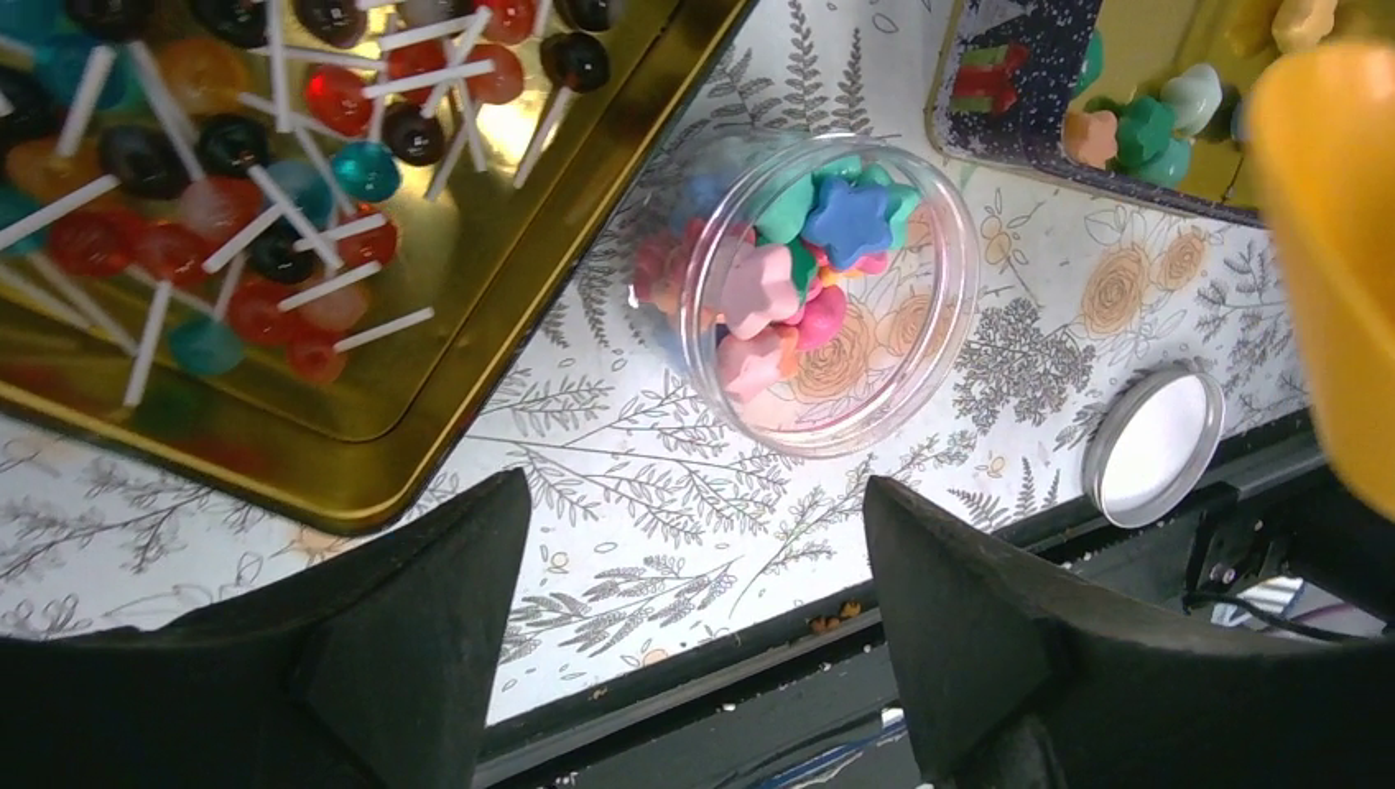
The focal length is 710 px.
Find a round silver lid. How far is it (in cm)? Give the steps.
Pixel: (1150, 451)
Edges: (1099, 507), (1213, 379)
Size in pixels = √((1213 - 1099)² + (507 - 379)²) = 171 px
Actual size ≈ 8.7 cm
Depth = focal length · actual size / size in pixels = 710 · 8.7 / 171 = 36.1 cm
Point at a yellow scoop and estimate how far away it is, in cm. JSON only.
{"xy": [1320, 106], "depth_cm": 12.8}
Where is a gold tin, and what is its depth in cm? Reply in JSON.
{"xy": [326, 452], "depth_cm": 18.3}
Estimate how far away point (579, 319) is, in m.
0.216
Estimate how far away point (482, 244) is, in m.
0.191
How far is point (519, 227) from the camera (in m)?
0.193
